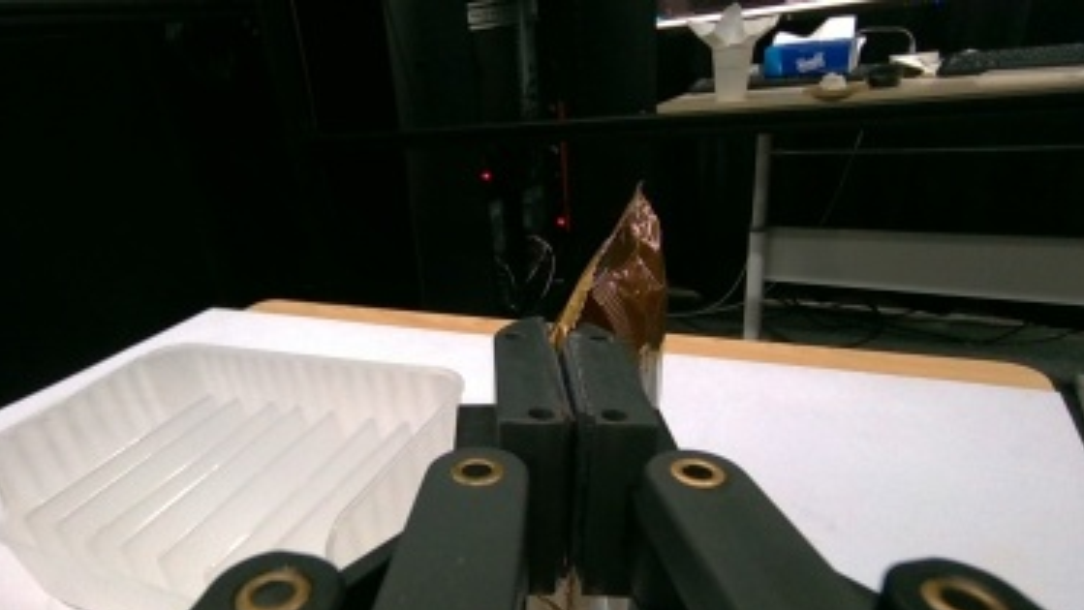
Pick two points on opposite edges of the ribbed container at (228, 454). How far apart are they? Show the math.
Real size: about 23.4 cm
Edges: (14, 552), (454, 375)
Size in pixels = sqrt((454 - 14)^2 + (552 - 375)^2) = 474 px
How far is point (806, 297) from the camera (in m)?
1.958
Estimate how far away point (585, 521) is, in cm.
8.2
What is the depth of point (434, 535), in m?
0.062
